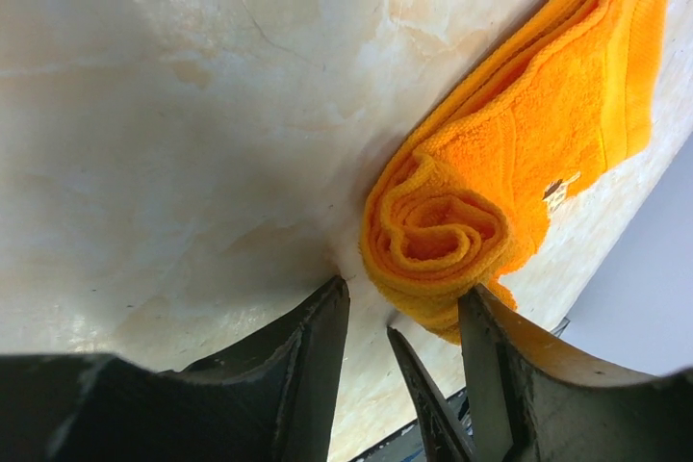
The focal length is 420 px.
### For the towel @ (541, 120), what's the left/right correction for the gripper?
right 5.6 cm

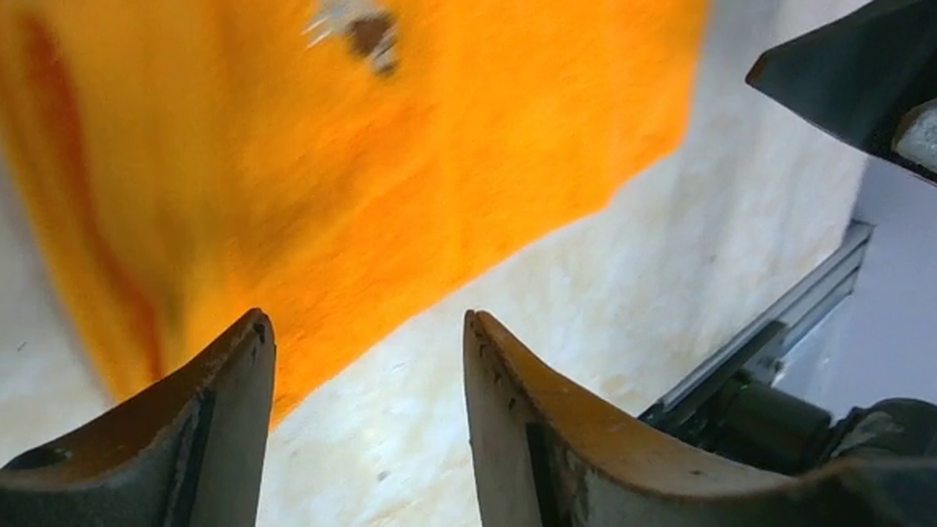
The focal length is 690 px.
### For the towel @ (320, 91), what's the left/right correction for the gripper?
left 1.1 cm

